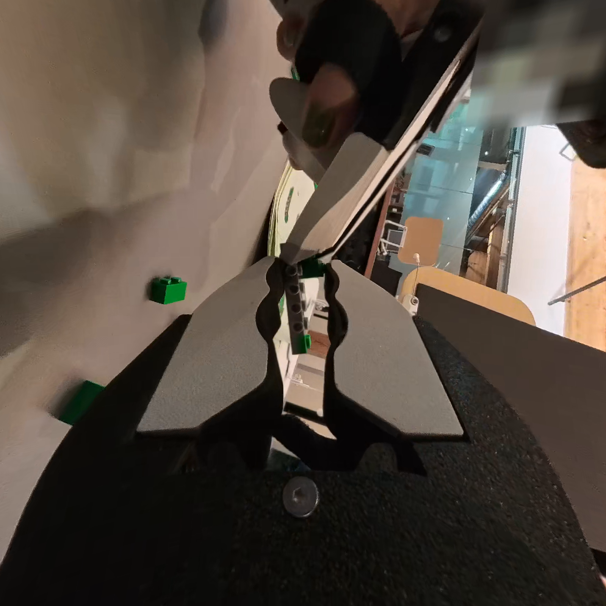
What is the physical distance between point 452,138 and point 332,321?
19.476ft

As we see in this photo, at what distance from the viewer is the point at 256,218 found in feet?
0.79

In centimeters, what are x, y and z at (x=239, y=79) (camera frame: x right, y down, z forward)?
(-3.6, -12.7, 16.6)

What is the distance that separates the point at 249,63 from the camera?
6.73 inches

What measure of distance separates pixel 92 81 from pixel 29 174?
36 mm

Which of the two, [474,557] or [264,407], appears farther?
[264,407]

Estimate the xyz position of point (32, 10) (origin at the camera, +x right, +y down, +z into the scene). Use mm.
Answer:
(-70, -76, 74)

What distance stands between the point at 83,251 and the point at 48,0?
0.230ft

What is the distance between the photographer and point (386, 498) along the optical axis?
51 millimetres

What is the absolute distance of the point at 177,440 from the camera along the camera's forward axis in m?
0.06

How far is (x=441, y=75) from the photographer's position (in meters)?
0.09

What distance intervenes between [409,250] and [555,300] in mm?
2835

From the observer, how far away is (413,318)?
0.09 metres

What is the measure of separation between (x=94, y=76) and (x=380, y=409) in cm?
13.0

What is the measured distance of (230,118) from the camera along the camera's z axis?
0.554 feet

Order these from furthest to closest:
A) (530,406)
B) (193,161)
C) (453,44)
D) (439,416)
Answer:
(530,406) → (193,161) → (453,44) → (439,416)

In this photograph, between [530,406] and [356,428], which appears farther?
[530,406]

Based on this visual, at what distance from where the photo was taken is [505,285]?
12.868 ft

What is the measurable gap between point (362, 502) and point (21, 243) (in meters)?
0.11

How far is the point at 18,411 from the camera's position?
0.340ft

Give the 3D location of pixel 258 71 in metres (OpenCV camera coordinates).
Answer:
(-0.028, -0.146, 0.183)

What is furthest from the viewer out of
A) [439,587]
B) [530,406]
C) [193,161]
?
[530,406]
